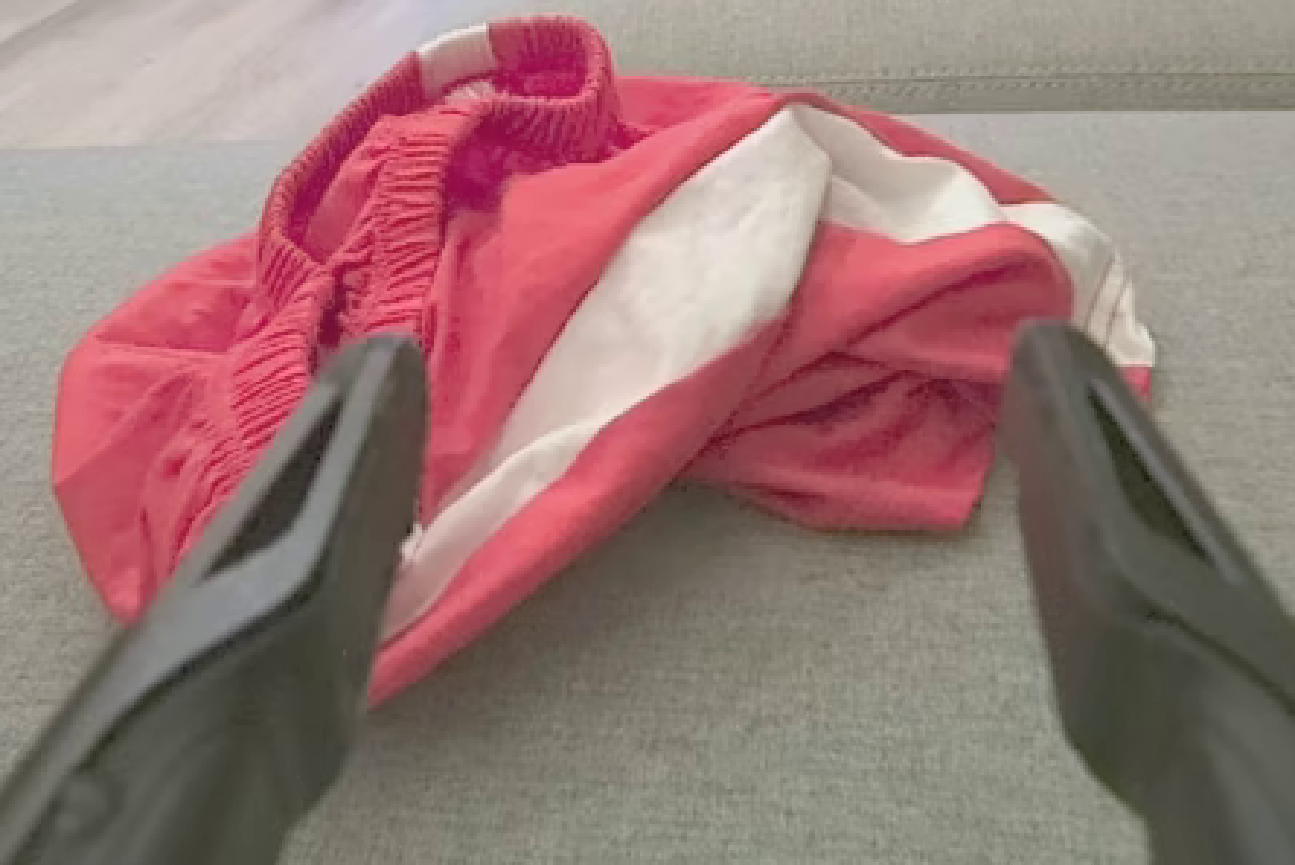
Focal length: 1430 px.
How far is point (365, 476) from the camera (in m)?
0.090
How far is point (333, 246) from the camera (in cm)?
31.4
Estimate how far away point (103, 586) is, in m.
0.252
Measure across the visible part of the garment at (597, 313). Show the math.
Real size ≈ 22.1 cm
Opposite edges: (54, 475), (1033, 183)
Apparent size = √((1033 − 54)² + (475 − 183)²) = 1022 px
